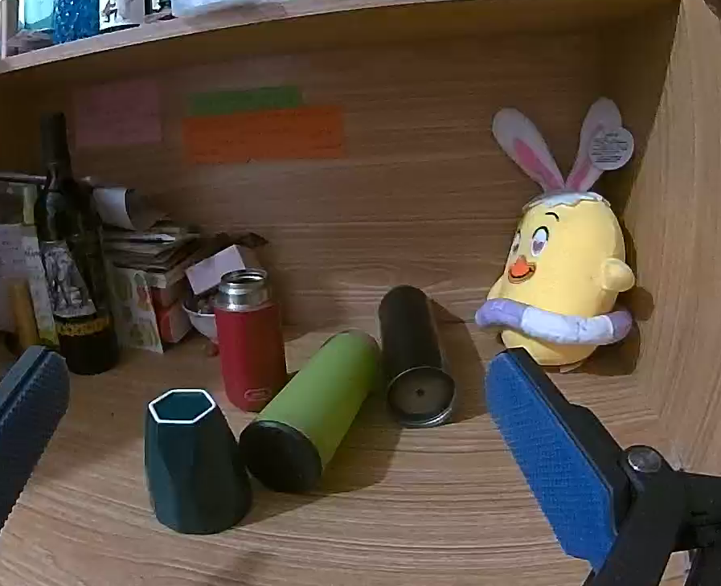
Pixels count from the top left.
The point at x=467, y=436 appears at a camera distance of 41.9 cm.
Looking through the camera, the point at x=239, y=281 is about 42.9 cm away.
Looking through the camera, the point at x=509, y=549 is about 29.3 cm away.
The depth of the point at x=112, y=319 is 52.4 cm.
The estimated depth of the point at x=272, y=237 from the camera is 63.0 cm.
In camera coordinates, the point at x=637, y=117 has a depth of 42.6 cm.
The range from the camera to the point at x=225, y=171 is 60.6 cm.
